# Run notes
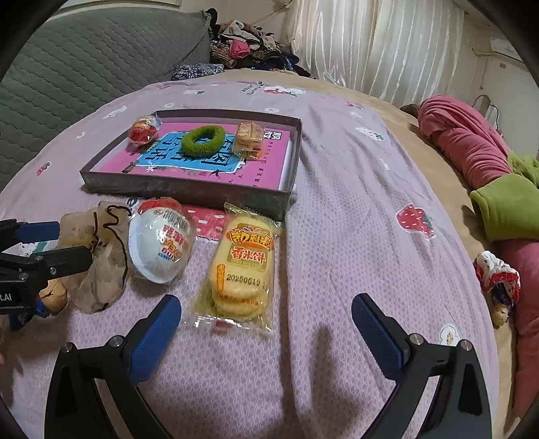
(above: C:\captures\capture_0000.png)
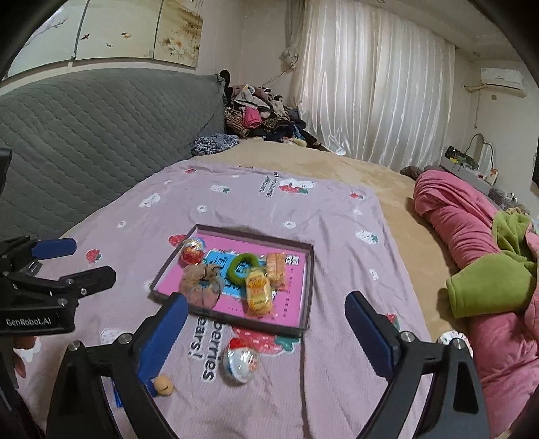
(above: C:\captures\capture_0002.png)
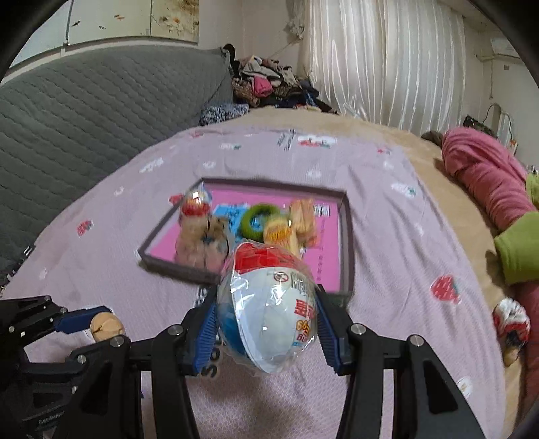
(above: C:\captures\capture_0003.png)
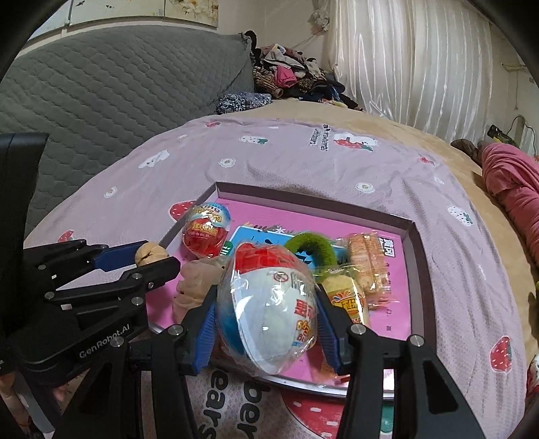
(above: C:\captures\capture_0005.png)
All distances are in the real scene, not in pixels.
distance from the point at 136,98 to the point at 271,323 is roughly 84 cm
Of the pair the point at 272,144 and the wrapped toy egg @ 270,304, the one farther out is the point at 272,144.
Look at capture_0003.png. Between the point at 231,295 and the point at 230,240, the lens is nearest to the point at 231,295.
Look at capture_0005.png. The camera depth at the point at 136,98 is 52 cm.
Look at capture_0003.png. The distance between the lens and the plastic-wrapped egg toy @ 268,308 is 8 cm.
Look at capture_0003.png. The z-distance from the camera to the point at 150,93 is 68 cm.
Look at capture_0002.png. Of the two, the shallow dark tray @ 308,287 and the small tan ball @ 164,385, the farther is the shallow dark tray.
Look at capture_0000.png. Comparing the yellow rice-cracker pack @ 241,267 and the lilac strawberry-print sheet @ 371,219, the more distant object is the lilac strawberry-print sheet.
